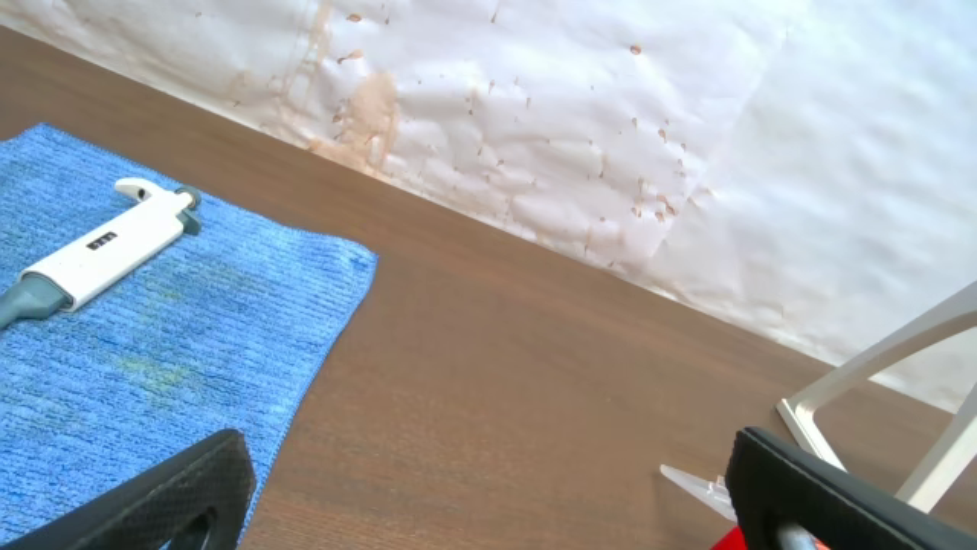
Input: What lateral offset separates the cloth at (x=168, y=381) from the gripper's fingertips?
A: left by 18.0 cm
B: right by 18.0 cm
Output: A
Input: How much reach is still needed along the approach axis to get level with the cloth at (x=168, y=381)?
A: 46.8 cm
B: 25.1 cm
C: 13.5 cm
D: 7.2 cm
Output: C
